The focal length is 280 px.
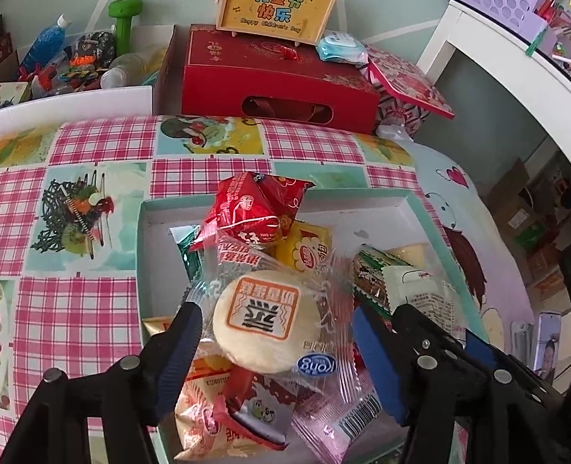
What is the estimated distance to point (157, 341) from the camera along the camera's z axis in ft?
0.26

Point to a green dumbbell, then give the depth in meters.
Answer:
[123,19], 0.358 meters

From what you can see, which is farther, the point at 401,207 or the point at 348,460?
the point at 401,207

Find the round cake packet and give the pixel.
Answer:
(263, 318)

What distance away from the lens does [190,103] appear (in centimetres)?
35.7

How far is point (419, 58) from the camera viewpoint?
1.857ft

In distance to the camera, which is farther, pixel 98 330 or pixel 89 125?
pixel 89 125

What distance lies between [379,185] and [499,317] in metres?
0.24

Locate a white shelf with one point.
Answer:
[528, 72]

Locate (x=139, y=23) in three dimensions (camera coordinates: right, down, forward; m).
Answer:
(-0.303, -0.446, 0.412)

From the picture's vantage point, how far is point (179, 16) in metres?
0.43

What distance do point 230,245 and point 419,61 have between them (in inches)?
28.13

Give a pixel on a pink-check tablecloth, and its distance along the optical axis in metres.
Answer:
(48, 250), 0.183 metres

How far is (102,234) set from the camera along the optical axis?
0.21 meters

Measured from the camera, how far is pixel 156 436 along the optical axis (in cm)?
14.1

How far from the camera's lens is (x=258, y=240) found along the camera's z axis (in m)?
0.17

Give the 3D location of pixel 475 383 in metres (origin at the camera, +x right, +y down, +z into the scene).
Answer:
(0.060, 0.047, 0.063)

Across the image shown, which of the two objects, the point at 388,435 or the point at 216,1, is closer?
the point at 388,435

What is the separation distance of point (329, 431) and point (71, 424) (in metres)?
0.15

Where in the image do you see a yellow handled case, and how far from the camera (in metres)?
(277, 8), 0.395 metres

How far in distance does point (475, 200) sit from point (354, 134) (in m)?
0.24

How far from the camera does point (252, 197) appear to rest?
0.17 m

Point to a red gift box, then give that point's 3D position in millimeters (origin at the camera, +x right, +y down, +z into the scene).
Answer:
[268,76], at (-24, -232, 372)
